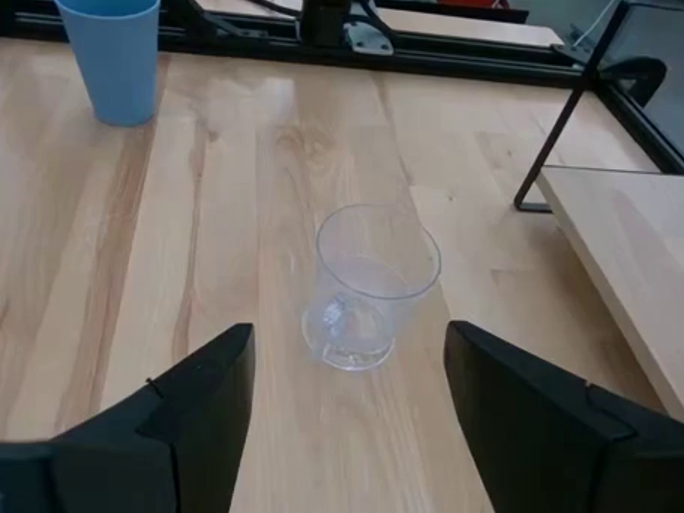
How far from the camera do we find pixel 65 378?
272mm

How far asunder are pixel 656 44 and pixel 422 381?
3.801 m

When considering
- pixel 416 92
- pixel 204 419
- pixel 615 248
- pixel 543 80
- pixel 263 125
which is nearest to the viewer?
pixel 204 419

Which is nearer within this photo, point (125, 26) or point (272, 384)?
point (272, 384)

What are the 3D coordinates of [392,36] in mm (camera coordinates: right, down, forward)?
(61, -271, 603)

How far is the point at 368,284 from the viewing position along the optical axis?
0.319 m

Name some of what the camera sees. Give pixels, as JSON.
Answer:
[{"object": "tiny clear cup", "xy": [368, 287]}]

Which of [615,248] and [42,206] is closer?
[42,206]

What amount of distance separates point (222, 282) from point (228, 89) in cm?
25.8

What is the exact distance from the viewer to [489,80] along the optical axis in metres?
0.620

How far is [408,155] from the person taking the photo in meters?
0.487

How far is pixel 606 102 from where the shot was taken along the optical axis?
0.634 m

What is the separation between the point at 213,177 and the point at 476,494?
1.002 feet

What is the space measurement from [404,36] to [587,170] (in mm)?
298

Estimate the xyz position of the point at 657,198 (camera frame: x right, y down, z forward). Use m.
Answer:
(0.269, -0.049, 0.435)

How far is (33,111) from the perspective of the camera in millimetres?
423

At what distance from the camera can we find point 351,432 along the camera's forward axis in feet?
0.948

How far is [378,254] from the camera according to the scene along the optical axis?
12.51 inches
